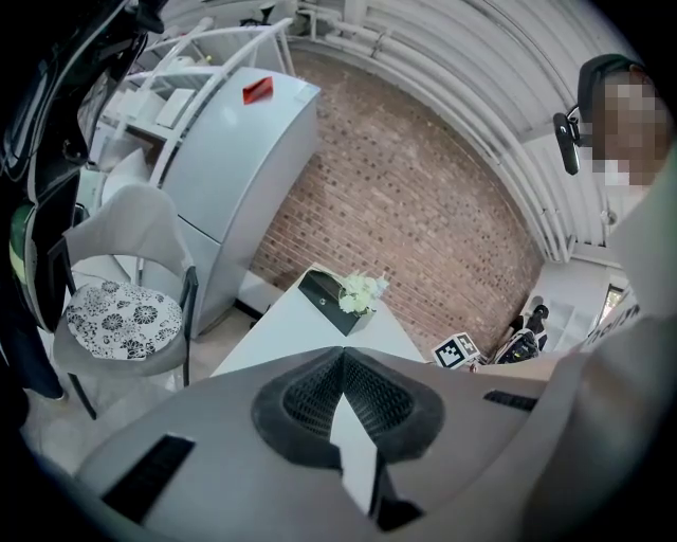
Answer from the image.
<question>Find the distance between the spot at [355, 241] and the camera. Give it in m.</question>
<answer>1.262 meters</answer>
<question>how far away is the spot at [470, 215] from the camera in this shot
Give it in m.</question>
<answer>1.268 meters</answer>
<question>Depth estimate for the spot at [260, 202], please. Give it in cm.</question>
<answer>77.4 centimeters</answer>
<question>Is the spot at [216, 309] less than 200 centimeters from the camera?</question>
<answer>yes</answer>
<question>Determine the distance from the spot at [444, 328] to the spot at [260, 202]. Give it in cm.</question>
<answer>201.2 centimeters</answer>
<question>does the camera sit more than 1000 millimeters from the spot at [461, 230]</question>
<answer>yes</answer>
